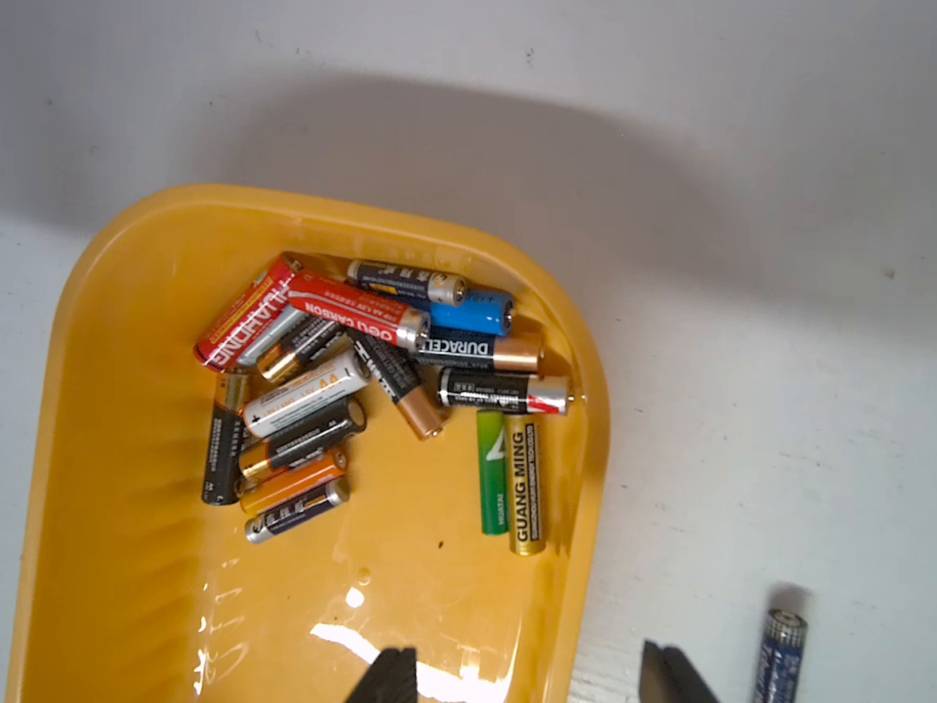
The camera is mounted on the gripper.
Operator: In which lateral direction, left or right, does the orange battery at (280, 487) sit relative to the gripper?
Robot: Horizontally, the orange battery at (280, 487) is offset from the gripper to the left.
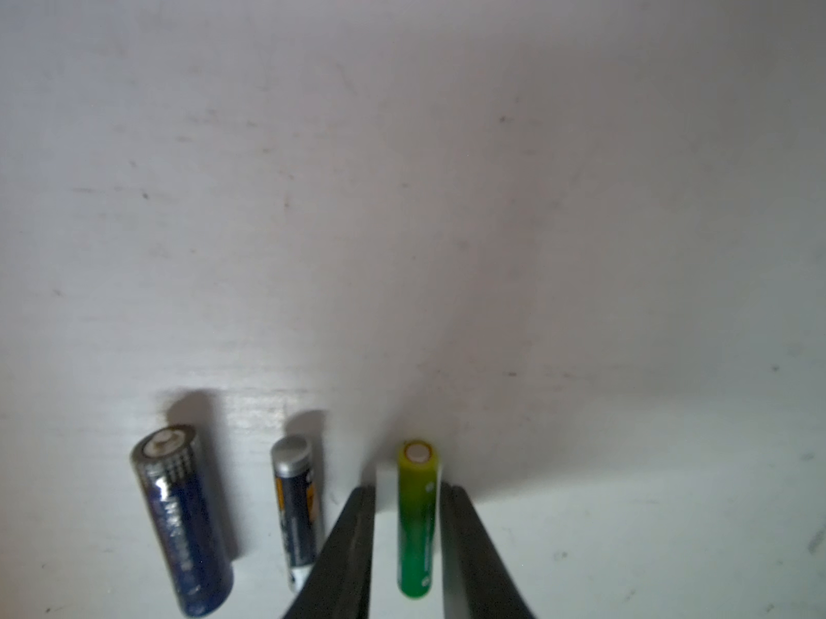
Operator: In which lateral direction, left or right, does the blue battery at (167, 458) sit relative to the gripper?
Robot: Horizontally, the blue battery at (167, 458) is offset from the gripper to the left.
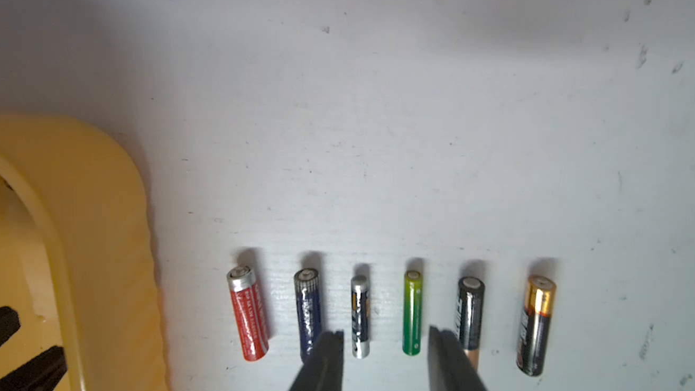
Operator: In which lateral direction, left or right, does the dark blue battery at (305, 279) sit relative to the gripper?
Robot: Horizontally, the dark blue battery at (305, 279) is offset from the gripper to the left.
